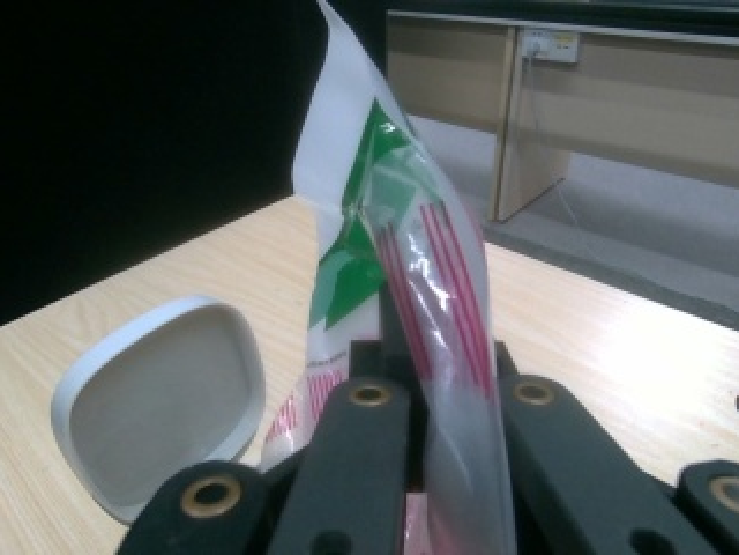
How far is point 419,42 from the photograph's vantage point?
5.477 ft

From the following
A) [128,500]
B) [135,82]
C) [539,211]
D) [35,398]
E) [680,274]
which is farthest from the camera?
[539,211]

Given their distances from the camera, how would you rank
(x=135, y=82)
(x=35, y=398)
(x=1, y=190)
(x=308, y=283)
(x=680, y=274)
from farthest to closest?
(x=680, y=274), (x=135, y=82), (x=1, y=190), (x=308, y=283), (x=35, y=398)

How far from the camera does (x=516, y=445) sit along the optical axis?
6.6 centimetres

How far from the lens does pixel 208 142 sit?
749mm

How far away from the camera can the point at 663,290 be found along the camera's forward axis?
152.7cm

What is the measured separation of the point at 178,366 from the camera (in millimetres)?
179

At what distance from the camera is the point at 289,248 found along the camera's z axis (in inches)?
21.32

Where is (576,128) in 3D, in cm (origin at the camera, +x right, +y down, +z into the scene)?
(63.8, -46.0, 153.7)

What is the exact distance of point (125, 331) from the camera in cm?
16.1

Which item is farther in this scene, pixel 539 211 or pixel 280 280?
pixel 539 211

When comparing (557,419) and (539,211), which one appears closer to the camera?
(557,419)

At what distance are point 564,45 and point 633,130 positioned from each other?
319mm

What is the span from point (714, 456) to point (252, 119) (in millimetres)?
724

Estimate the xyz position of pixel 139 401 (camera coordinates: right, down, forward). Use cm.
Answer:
(-7.7, 4.2, 16.9)

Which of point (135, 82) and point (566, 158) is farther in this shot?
point (566, 158)

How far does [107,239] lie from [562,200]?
1764 millimetres

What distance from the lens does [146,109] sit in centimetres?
66.4

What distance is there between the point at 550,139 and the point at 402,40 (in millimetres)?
602

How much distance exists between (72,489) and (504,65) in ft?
5.198

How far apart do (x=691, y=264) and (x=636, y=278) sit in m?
0.228

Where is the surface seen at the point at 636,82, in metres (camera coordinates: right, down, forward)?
(0.742, -0.543, 1.380)

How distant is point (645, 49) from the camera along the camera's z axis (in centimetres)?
132.7
